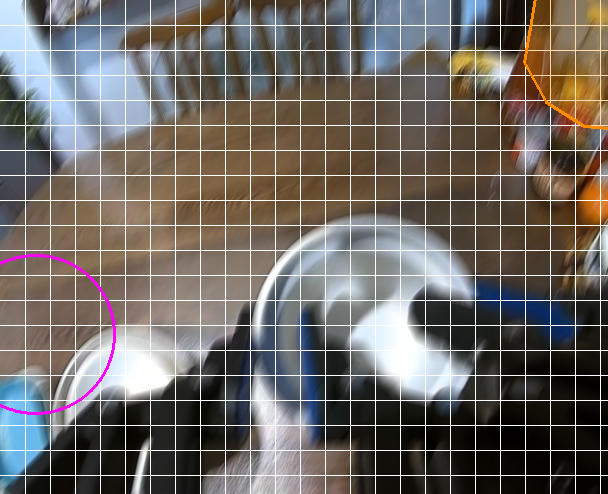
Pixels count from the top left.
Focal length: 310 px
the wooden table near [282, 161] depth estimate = 0.389 metres
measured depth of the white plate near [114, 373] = 0.201 metres
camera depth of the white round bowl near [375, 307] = 0.140 metres
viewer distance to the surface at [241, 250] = 0.313 metres
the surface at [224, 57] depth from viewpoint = 1.079 metres
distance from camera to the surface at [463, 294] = 0.110 metres
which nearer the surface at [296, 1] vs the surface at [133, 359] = The surface at [133, 359]
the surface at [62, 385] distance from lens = 0.179 metres
